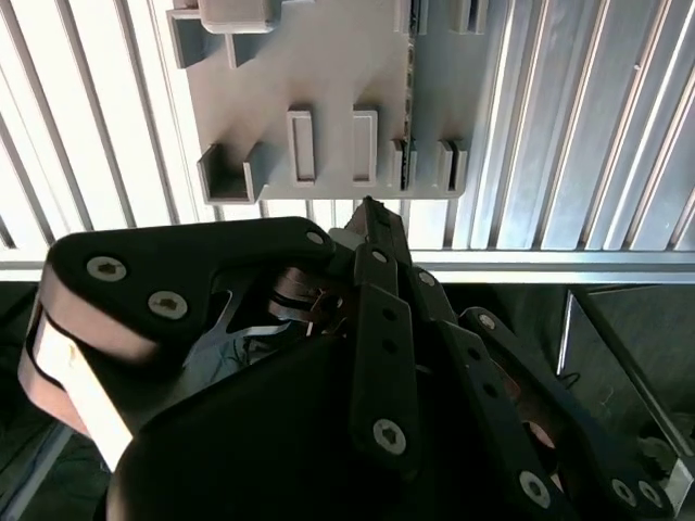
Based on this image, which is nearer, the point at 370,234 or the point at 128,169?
the point at 370,234

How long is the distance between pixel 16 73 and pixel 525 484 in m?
0.400

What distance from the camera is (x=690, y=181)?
0.341 m

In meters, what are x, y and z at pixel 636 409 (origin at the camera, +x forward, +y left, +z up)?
(1.472, -1.006, -0.529)

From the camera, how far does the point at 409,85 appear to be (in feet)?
0.968

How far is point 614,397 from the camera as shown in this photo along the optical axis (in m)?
1.452

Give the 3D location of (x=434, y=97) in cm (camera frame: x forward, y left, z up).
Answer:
(30.8, -6.4, 11.5)

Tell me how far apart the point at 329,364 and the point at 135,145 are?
0.321 meters

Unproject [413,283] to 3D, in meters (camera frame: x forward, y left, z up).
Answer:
(0.123, -0.019, -0.008)

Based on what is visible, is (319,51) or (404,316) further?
(319,51)

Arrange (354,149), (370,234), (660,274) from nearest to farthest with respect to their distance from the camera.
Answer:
(370,234) < (354,149) < (660,274)

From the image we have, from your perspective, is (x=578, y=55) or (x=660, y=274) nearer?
(x=578, y=55)

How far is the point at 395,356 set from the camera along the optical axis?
3.35 inches

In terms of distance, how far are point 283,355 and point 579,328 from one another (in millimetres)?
1427

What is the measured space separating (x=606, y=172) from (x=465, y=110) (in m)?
0.130

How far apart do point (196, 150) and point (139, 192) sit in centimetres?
6.6

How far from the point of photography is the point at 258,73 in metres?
0.302

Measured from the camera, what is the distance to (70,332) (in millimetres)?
76

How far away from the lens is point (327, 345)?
0.294ft

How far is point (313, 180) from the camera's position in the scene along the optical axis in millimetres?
333

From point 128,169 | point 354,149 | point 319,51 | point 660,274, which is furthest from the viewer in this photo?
point 660,274

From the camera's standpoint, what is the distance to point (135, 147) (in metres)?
0.339

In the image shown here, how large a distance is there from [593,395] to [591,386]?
0.047 metres
